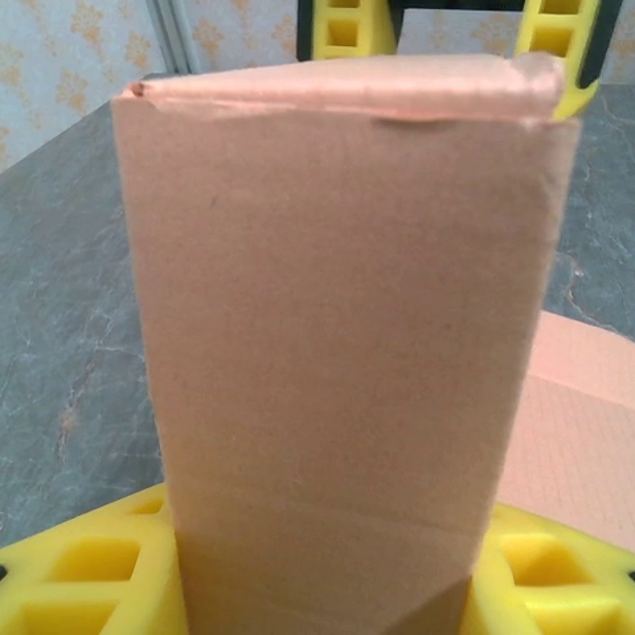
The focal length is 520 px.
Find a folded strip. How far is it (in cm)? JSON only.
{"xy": [340, 332], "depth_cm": 5.1}
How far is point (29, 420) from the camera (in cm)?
33.8
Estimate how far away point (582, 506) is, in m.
0.22
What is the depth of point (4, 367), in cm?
37.6
